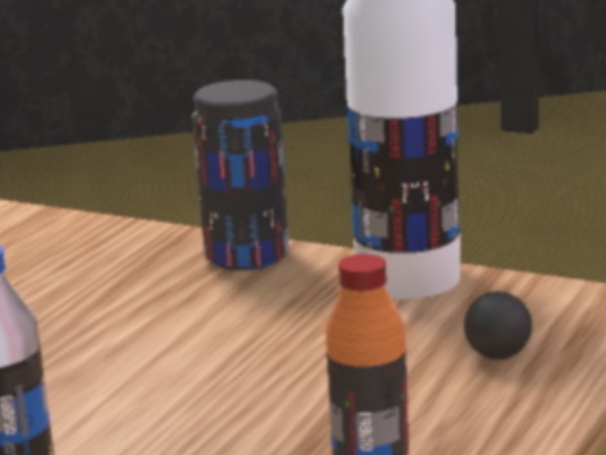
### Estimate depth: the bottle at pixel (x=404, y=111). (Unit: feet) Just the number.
4.2

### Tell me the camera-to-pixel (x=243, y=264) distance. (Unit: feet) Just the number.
4.6

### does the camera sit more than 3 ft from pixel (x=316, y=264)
yes

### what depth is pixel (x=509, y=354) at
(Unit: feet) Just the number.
4.0

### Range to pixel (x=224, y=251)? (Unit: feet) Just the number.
4.6

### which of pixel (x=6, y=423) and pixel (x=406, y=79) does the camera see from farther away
pixel (x=406, y=79)

